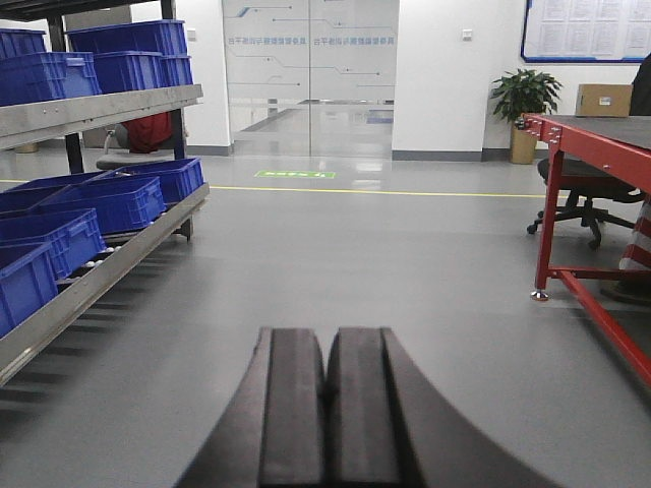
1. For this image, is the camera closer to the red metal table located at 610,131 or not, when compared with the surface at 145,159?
Yes
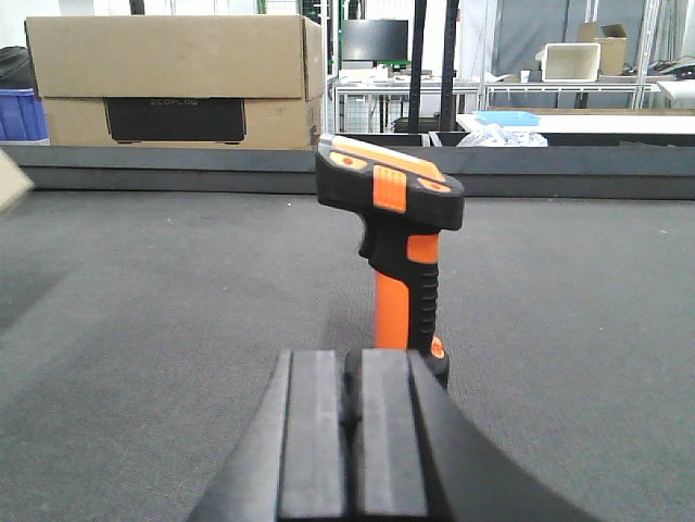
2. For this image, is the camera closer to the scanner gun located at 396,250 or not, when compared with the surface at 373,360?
No
